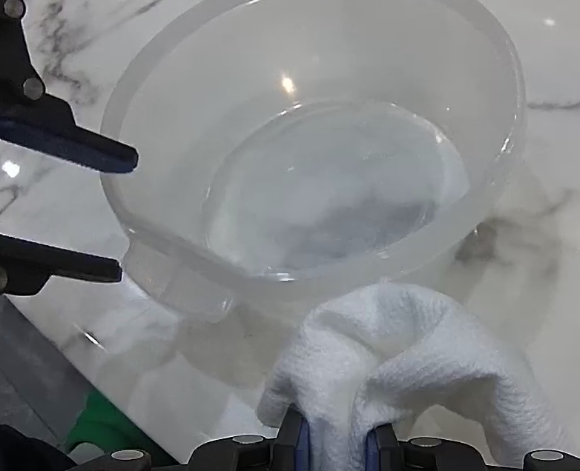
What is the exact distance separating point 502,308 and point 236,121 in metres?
0.147

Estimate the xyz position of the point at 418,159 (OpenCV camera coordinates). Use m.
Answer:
(0.060, -0.036, 0.253)

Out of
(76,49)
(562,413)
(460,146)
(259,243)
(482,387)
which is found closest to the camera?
(482,387)

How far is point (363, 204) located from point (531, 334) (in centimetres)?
9.8

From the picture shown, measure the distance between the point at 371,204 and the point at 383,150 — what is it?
0.026 meters

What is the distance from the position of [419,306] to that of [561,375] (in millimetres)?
123

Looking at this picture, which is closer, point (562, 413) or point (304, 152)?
point (562, 413)

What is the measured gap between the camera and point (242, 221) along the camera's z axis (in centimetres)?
26.7

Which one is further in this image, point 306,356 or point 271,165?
point 271,165

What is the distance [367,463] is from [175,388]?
0.155 meters

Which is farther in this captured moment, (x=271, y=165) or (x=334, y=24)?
(x=271, y=165)

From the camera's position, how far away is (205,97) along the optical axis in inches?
9.64

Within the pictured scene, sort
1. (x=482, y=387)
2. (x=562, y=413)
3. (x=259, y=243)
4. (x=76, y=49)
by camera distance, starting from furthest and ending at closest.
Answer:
(x=76, y=49)
(x=259, y=243)
(x=562, y=413)
(x=482, y=387)

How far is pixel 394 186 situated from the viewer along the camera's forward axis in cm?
25.8

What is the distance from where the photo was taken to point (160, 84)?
244 mm

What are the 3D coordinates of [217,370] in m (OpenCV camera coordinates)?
(-0.033, 0.060, 0.241)

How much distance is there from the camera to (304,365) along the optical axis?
120 mm

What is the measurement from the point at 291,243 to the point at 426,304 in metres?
0.142

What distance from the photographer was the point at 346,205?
263 millimetres

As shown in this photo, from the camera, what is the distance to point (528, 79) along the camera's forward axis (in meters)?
0.290

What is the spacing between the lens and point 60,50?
0.409 meters

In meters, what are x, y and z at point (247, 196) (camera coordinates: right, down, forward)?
(-0.021, -0.019, 0.268)

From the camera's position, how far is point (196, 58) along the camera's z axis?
246mm
